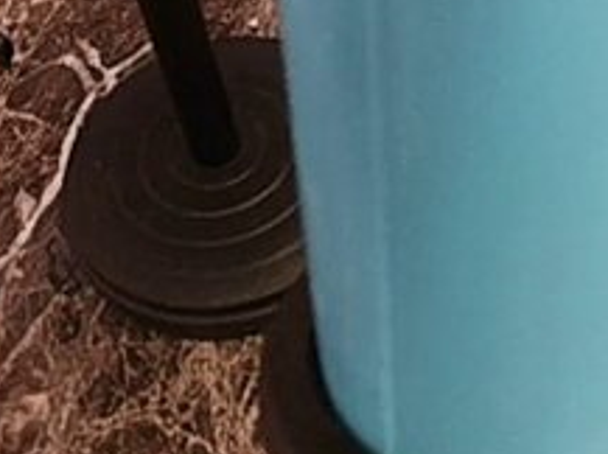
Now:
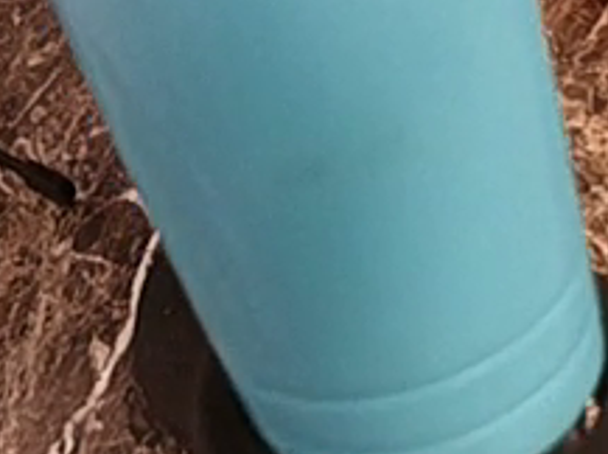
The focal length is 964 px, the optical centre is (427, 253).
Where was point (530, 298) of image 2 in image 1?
moved
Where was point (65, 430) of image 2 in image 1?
out of view
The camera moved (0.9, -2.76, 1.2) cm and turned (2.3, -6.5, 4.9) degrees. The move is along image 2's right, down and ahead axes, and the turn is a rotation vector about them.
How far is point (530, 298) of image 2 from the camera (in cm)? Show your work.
Same point in image 1: it moved, so can't triangulate
Estimated depth: about 6.8 cm
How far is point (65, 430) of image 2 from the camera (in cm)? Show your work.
Same point in image 1: out of view, so can't triangulate
Estimated depth: about 30.3 cm
